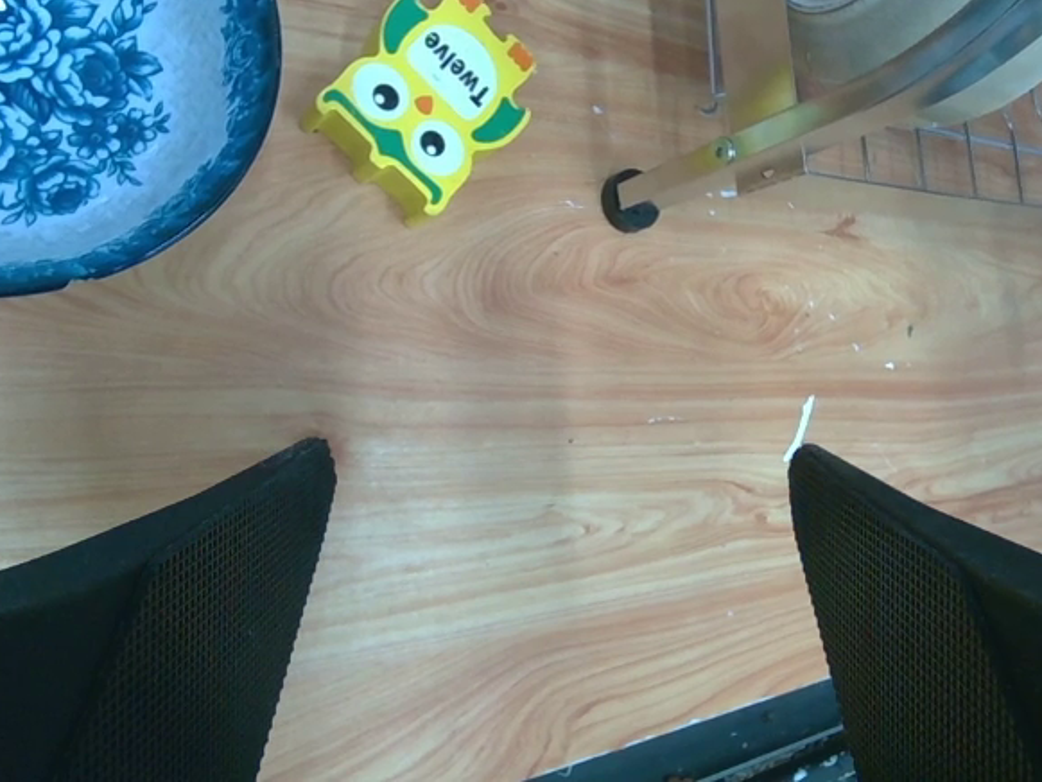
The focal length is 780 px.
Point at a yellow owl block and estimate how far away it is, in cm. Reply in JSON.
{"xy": [416, 110], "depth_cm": 23.4}
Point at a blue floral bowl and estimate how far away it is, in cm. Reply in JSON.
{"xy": [36, 60], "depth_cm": 18.9}
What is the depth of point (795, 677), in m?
0.327
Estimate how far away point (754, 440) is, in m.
0.324
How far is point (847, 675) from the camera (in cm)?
11.7
